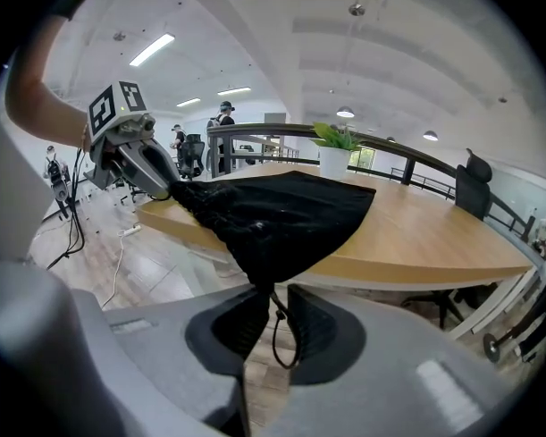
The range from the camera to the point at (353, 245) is 0.106 m.
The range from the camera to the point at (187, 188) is 0.177 m.
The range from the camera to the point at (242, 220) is 0.121 m.
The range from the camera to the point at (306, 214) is 0.130 m.
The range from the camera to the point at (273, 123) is 0.835 m.
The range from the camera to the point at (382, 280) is 0.086 m.
